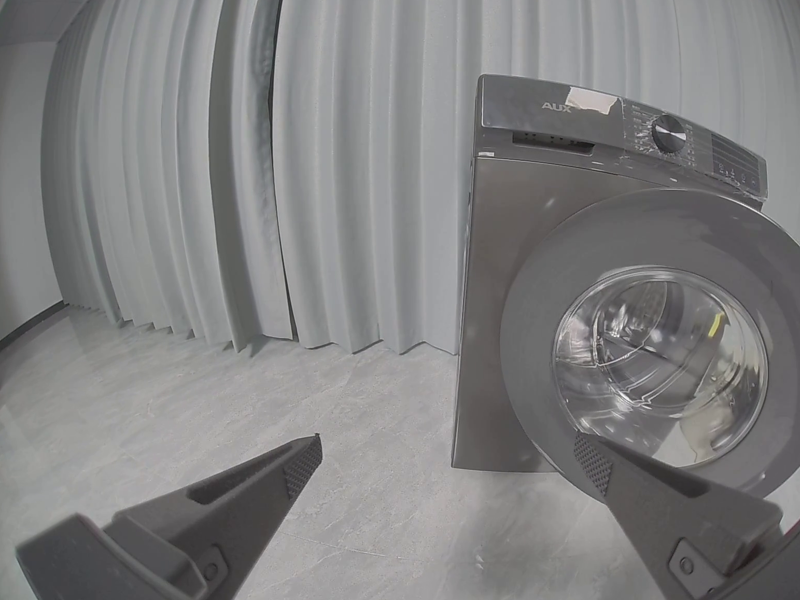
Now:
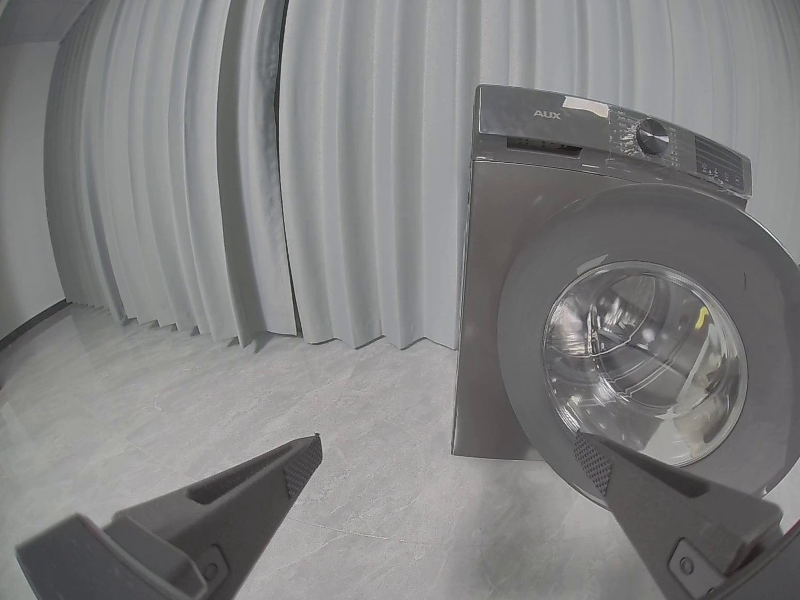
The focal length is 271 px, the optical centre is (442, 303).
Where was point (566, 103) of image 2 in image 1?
[572, 97]
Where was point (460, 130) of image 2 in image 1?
[461, 128]
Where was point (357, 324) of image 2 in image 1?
[354, 328]
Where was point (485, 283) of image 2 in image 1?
[488, 291]
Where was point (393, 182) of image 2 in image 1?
[391, 181]
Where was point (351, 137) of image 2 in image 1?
[348, 135]
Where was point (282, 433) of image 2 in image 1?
[276, 442]
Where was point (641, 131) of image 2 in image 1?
[656, 128]
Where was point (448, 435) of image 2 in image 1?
[448, 446]
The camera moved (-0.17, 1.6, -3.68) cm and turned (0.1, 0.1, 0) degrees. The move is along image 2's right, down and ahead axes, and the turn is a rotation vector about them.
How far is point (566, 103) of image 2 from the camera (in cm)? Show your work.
Match in image 1: (572, 97)
Lens distortion: too large to triangulate
Depth ~ 33.6 cm
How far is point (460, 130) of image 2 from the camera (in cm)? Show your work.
Match in image 1: (461, 128)
Lens distortion: too large to triangulate
Depth ~ 79.5 cm
